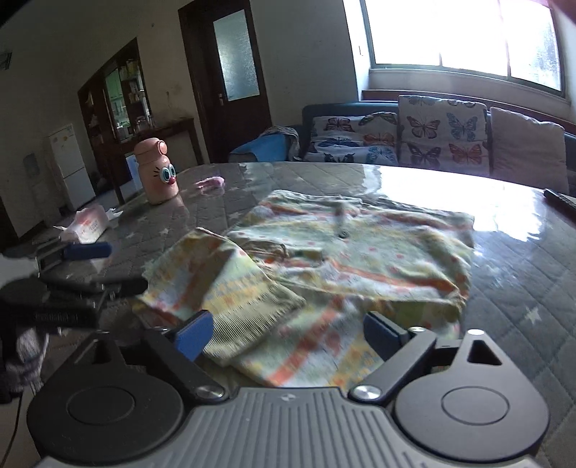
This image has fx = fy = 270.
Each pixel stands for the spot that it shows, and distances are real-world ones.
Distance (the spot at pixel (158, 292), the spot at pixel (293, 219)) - 221mm.
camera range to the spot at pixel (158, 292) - 268mm.
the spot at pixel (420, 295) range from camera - 225mm.
